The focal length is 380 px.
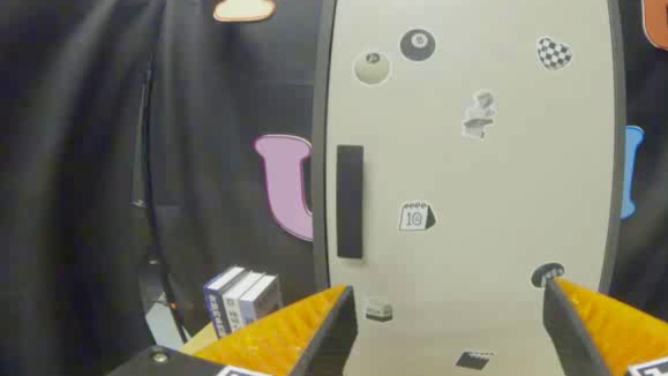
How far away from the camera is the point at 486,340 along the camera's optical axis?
0.45m

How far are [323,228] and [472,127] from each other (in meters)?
0.22

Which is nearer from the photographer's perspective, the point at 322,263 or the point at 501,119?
the point at 501,119

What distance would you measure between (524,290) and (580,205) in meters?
0.14

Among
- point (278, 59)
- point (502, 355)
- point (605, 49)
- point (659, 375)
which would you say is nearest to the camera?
point (659, 375)

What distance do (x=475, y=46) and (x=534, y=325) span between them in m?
0.42

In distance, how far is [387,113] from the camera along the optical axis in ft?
1.37

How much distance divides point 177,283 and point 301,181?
53.1 cm

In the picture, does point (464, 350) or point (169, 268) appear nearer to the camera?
point (464, 350)

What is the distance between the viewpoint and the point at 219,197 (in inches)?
37.66

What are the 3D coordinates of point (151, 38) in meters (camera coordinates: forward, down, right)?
(0.914, -0.440, -0.557)

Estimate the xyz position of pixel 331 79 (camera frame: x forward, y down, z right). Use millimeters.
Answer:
(426, -143, -7)

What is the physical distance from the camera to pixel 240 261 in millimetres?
971

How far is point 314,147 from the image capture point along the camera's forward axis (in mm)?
440

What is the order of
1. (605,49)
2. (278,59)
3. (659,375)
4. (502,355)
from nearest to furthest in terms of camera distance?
(659,375)
(605,49)
(502,355)
(278,59)

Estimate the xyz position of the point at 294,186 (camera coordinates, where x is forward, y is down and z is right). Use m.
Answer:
(0.909, -0.003, -0.095)

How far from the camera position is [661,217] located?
2.679 ft

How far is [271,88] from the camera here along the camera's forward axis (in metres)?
0.90

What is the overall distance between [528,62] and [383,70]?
0.17 metres

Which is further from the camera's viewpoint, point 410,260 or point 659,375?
point 410,260

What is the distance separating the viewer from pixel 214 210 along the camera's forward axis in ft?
3.16

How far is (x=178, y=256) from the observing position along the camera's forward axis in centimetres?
99.6

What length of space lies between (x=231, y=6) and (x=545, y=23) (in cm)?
83.4
